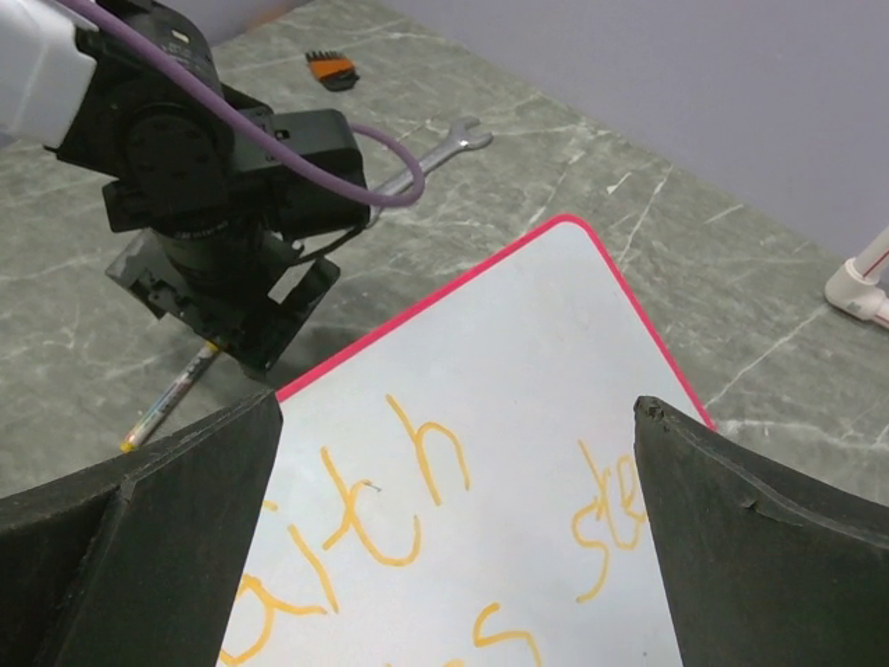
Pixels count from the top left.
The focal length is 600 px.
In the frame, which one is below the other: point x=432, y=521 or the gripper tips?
Point x=432, y=521.
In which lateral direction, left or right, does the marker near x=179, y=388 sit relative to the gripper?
Left.
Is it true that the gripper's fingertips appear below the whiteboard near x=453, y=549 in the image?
No.
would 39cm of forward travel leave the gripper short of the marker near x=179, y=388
No.
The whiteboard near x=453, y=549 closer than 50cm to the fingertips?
Yes.
